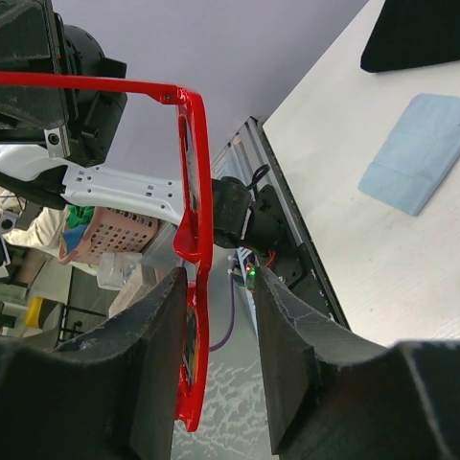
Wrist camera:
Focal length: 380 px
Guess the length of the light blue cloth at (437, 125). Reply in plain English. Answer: I'd put the light blue cloth at (437, 125) at 13.8 cm.
